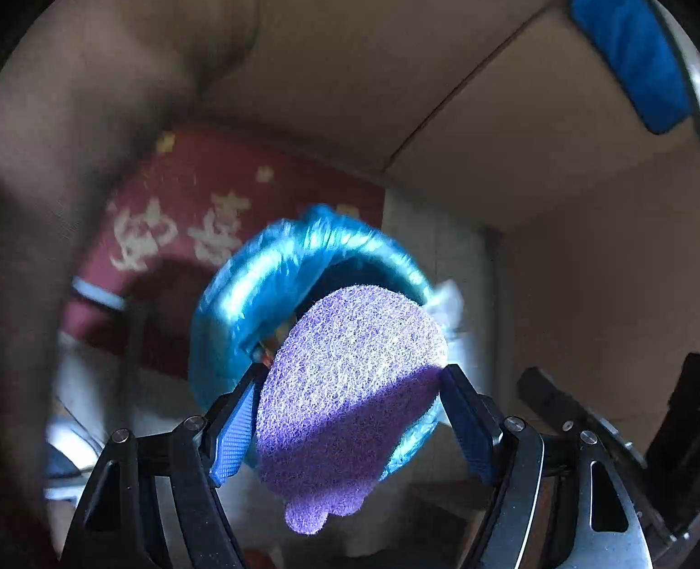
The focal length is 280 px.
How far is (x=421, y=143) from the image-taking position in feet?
1.556

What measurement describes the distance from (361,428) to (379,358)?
2.8 cm

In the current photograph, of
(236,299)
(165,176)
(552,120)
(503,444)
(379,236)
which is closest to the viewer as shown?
(503,444)

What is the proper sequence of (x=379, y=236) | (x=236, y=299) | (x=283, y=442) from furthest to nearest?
(x=379, y=236) → (x=236, y=299) → (x=283, y=442)

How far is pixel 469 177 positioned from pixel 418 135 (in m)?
0.153

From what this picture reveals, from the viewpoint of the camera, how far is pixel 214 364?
0.187 m

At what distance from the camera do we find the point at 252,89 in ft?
1.332

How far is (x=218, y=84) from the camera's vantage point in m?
0.390

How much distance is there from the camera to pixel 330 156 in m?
0.589

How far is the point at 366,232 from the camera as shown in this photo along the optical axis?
0.887ft

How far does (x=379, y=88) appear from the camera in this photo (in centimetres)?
37.9

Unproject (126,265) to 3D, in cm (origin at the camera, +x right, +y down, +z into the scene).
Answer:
(-42.0, -3.8, 39.9)

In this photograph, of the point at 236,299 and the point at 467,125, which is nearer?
the point at 236,299

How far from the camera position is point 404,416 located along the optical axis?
0.098 m

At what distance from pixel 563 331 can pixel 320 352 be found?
26.16 inches

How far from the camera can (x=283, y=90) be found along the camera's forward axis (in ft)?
1.333

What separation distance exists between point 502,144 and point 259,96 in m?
0.464

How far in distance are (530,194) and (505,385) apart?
0.498 meters

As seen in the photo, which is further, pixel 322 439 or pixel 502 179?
pixel 502 179

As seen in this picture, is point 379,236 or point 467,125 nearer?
point 379,236

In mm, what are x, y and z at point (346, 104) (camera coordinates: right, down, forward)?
(-8, -321, 425)

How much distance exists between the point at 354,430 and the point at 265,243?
0.586 feet

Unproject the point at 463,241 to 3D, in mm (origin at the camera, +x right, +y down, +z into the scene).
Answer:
(323, -124, 743)
